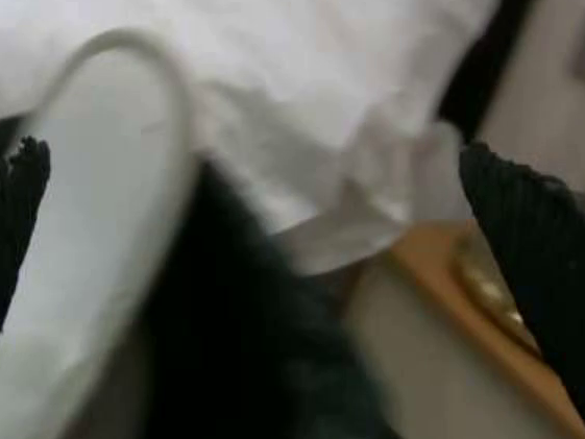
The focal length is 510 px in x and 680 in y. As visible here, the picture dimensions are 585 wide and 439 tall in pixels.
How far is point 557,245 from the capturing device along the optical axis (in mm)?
101

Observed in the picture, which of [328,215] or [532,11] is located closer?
[328,215]

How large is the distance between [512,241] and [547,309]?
1.3 cm

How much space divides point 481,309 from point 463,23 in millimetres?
448

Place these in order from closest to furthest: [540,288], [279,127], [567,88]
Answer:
[540,288] → [279,127] → [567,88]

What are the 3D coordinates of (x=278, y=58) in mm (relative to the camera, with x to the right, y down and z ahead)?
(-16, -140, 579)

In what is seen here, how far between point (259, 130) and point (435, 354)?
0.290 meters

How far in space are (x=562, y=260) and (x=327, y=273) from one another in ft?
2.084

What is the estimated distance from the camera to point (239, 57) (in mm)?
573

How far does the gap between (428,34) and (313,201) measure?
42.9 centimetres

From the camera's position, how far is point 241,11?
62.5cm

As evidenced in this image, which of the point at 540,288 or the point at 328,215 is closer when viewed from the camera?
the point at 540,288

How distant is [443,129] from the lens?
100.6cm

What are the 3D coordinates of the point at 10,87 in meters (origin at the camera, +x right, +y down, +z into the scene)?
(-0.254, -0.089, 0.421)

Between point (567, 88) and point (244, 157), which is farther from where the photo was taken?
point (567, 88)

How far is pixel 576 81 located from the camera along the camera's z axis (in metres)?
0.902

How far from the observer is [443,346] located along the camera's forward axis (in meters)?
0.631

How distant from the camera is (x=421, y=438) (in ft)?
2.160

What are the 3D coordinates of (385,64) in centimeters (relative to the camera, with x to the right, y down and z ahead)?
(15.0, -19.4, 85.0)

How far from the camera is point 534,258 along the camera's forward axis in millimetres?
107

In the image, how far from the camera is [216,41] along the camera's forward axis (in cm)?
58.9

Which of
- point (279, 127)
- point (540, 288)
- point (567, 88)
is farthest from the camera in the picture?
point (567, 88)

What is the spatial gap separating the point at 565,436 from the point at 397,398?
0.187 meters
